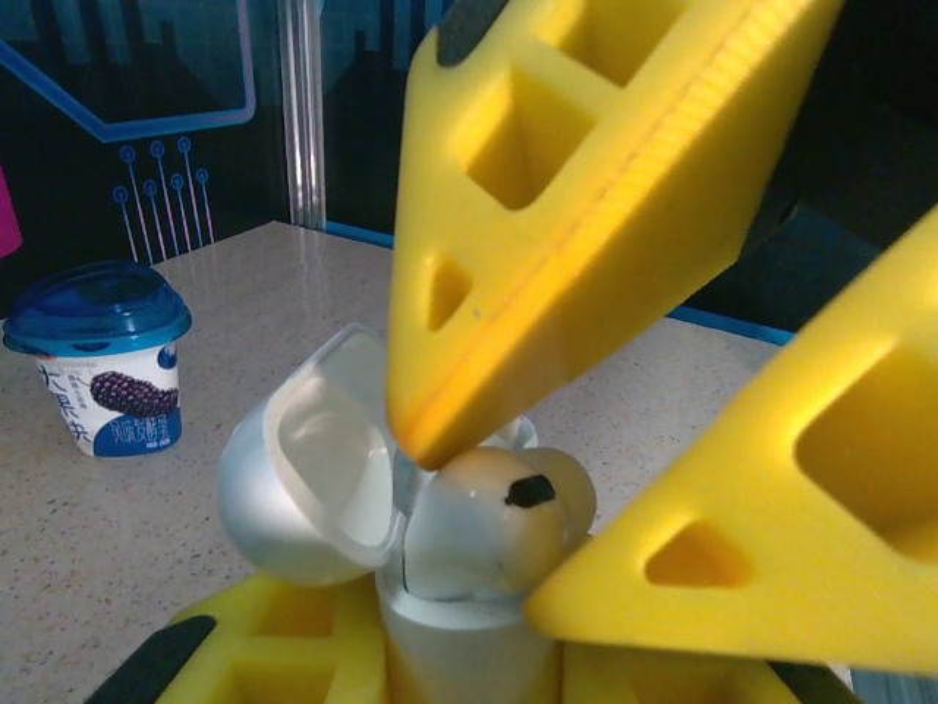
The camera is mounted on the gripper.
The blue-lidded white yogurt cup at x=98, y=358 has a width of 0.10 m.
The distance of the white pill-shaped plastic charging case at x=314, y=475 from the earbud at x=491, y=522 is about 0.02 m.
